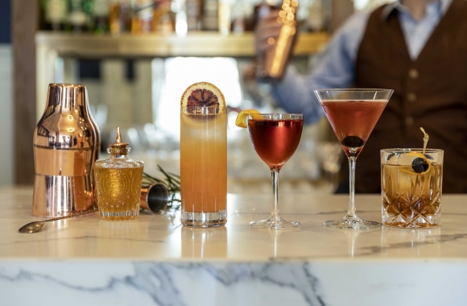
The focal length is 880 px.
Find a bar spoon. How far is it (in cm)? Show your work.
Location: (41, 223)
Edge pixels: (18, 230), (97, 209)
Size in the image = √((97 − 18)² + (230 − 209)²) = 82 px
Physical size ≈ 9.9 cm
Depth = focal length × physical size ÷ size in the image = 880 × 9.9 ÷ 82 = 106.2 cm
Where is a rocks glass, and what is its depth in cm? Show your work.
Location: (411, 188)
Edge pixels: (411, 149), (412, 228)
Size in the image = √((412 − 411)² + (228 − 149)²) = 79 px
Physical size ≈ 10.0 cm
Depth = focal length × physical size ÷ size in the image = 880 × 10.0 ÷ 79 = 111.4 cm
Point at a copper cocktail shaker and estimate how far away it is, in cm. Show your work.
Location: (64, 153)
Edge pixels: (59, 216), (69, 84)
Size in the image = √((69 − 59)² + (216 − 84)²) = 132 px
Physical size ≈ 17.7 cm
Depth = focal length × physical size ÷ size in the image = 880 × 17.7 ÷ 132 = 118.0 cm
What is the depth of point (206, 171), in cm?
110.9
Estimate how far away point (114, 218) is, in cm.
114.8
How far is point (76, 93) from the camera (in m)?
1.19
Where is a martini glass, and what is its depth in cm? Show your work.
Location: (352, 135)
Edge pixels: (350, 227), (355, 88)
Size in the image = √((355 − 350)² + (227 − 88)²) = 139 px
Physical size ≈ 18.3 cm
Depth = focal length × physical size ÷ size in the image = 880 × 18.3 ÷ 139 = 115.9 cm
